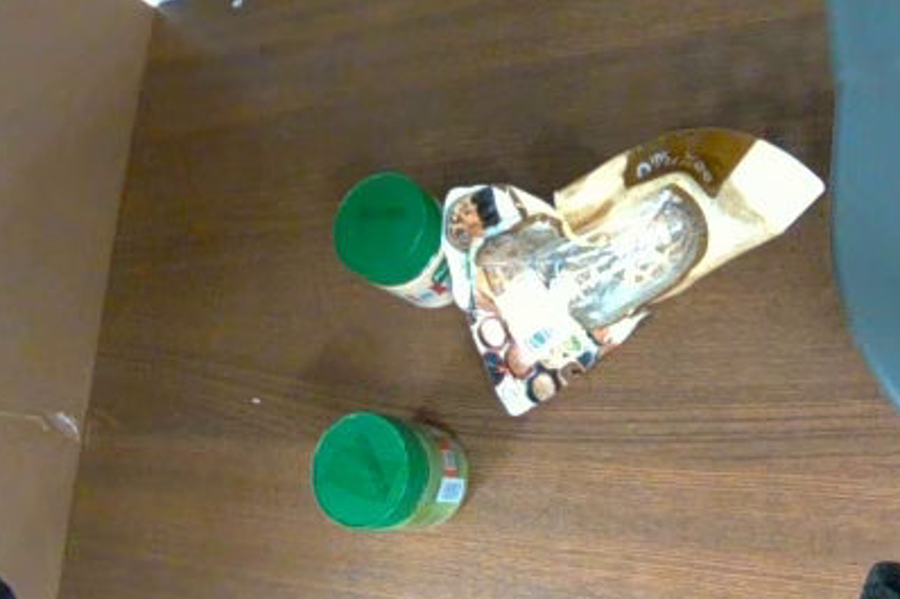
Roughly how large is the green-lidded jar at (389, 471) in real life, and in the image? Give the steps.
True size ≈ 9.4 cm
Edge pixels: (313, 471), (466, 471)
Size in pixels = 466 - 313 = 153 px
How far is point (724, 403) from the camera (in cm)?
42.2
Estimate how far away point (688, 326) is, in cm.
43.9
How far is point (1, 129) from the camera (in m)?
0.576
